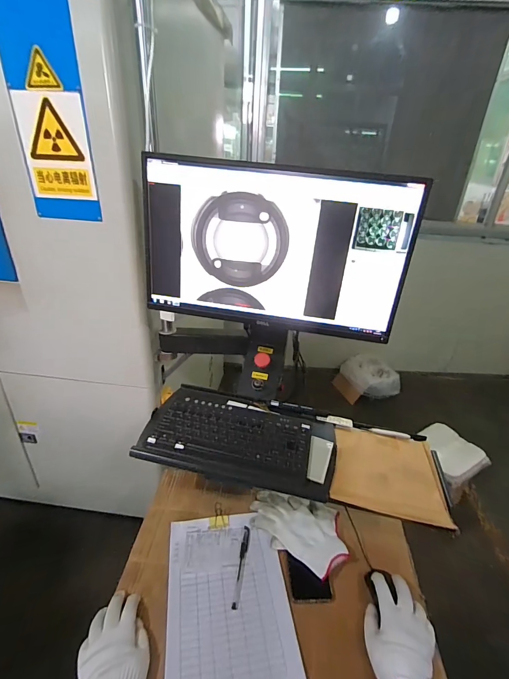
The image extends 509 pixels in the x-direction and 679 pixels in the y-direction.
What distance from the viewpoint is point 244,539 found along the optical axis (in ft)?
2.26

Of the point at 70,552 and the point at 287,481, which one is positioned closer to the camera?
the point at 287,481

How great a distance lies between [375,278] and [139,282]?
55.6cm

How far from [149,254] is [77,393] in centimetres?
77.6

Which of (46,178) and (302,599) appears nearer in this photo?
(302,599)

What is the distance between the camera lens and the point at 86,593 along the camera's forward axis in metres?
1.25

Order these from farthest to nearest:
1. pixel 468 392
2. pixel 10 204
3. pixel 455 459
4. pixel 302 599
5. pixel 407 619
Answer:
1. pixel 468 392
2. pixel 455 459
3. pixel 10 204
4. pixel 302 599
5. pixel 407 619

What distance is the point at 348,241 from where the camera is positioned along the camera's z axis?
66.2 cm

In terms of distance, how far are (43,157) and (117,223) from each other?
19.6cm

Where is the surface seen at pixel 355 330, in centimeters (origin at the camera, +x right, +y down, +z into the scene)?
(21.9, -2.0, 72.5)

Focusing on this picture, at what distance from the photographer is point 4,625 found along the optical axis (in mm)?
1139

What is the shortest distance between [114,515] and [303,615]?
1.03 metres

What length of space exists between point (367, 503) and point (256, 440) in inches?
8.98

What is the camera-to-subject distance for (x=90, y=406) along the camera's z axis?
4.234 feet

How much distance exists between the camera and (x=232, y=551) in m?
0.67

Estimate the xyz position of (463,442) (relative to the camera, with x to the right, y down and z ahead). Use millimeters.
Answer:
(945, 466, 1518)

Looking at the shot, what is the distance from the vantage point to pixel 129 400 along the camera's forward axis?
135.3 cm

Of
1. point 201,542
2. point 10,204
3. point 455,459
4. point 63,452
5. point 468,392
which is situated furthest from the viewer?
point 468,392

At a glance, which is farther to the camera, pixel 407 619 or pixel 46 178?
pixel 46 178

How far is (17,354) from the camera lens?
1103 millimetres

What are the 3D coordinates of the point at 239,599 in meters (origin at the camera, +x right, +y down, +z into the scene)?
(-0.027, 0.464, 0.601)

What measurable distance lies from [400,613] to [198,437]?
449 millimetres

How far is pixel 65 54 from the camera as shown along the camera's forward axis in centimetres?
63.5
